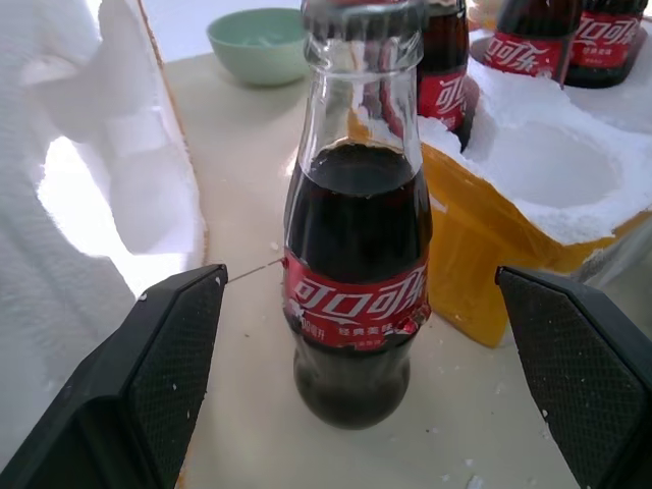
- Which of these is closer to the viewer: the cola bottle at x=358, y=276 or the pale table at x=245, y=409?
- The nearer one is the cola bottle.
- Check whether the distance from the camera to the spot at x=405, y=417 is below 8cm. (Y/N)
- N
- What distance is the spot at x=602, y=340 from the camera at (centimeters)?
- 6.5cm.
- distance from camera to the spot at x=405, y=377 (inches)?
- The camera is 8.0in from the spot at x=405, y=377.
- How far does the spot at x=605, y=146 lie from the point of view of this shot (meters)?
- That's 0.185m.
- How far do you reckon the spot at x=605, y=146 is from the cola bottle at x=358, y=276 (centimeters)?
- About 14.5cm.
